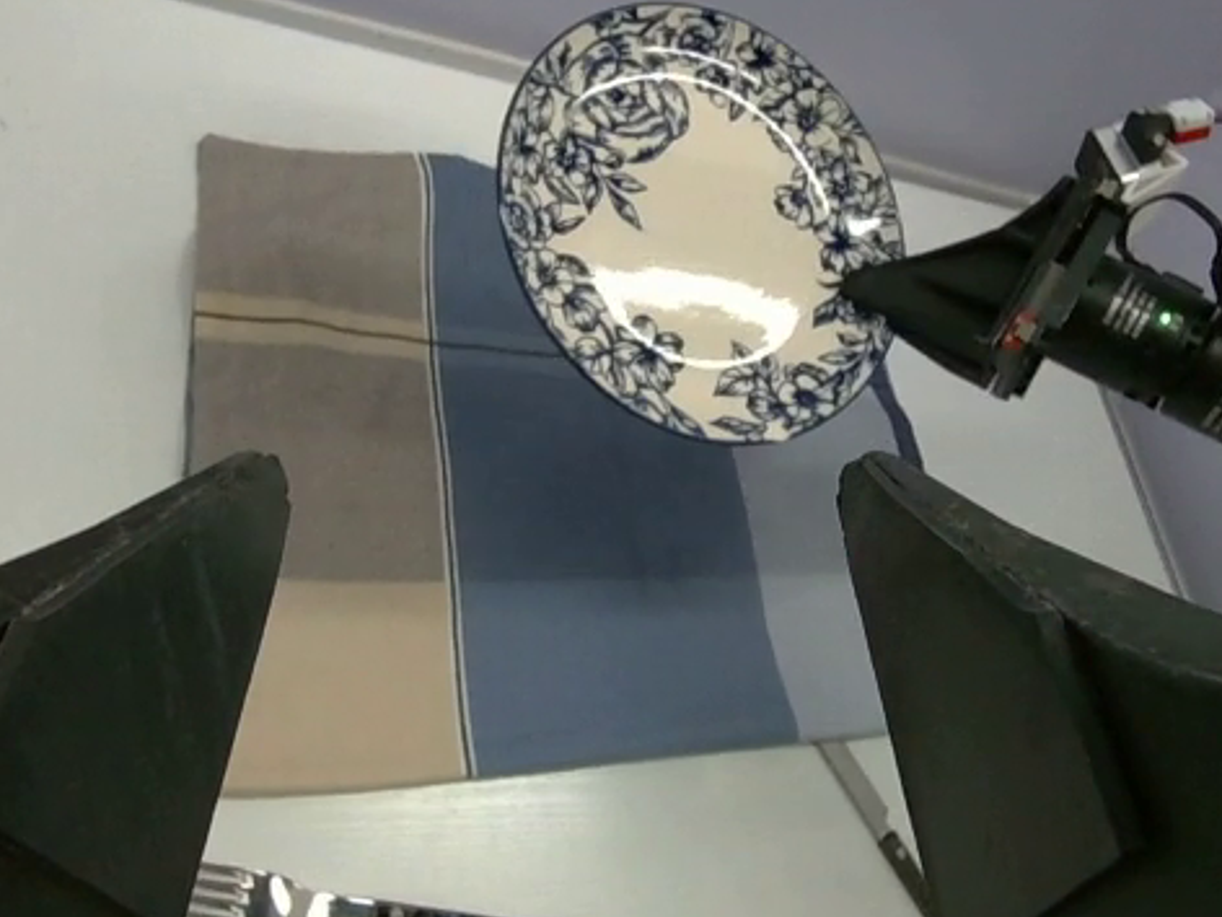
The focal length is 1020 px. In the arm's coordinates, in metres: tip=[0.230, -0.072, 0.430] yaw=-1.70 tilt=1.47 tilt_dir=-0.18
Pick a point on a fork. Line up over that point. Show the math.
Fork: at (242, 897)
Spot straight below the gripper: (216, 831)
Error right in the image ≈ 0.016 m
Error up in the image ≈ -0.026 m
Image right, in the arm's axes = (cos(yaw), sin(yaw)) = (cos(-1.70), sin(-1.70)) = (-0.129, -0.992)
Image up, in the arm's axes = (-sin(yaw), cos(yaw)) = (0.992, -0.129)
Move = error right × image right + error up × image up = 0.016 × (-0.129, -0.992) + (-0.026) × (0.992, -0.129) = (-0.028, -0.013) m
Target = tip + move = (0.230, -0.072) + (-0.028, -0.013) = (0.202, -0.085) m
Distance to move = √((-0.028)² + (-0.013)²) = 0.031 m
Lined up already (within 0.02 m)? 0.031 ≥ 0.02, so no
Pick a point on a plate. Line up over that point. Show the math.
Plate: at (695, 190)
Spot straight below the gripper: (216, 831)
Error right in the image ≈ 0.135 m
Error up in the image ≈ 0.248 m
Image right, in the arm's axes = (cos(yaw), sin(yaw)) = (cos(-1.70), sin(-1.70)) = (-0.129, -0.992)
Image up, in the arm's axes = (-sin(yaw), cos(yaw)) = (0.992, -0.129)
Move = error right × image right + error up × image up = 0.135 × (-0.129, -0.992) + 0.248 × (0.992, -0.129) = (0.229, -0.166) m
Target = tip + move = (0.230, -0.072) + (0.229, -0.166) = (0.459, -0.238) m
Distance to move = √(0.229² + (-0.166)²) = 0.283 m
Lined up already (within 0.02 m)? 0.283 ≥ 0.02, so no
